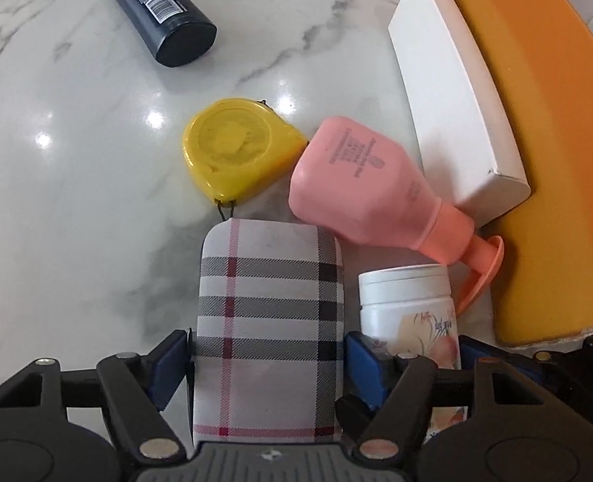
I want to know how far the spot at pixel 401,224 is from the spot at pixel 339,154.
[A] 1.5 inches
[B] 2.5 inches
[A] 1.5 inches

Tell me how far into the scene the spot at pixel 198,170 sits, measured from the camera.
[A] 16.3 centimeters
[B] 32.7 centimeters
[A] 16.3 centimeters

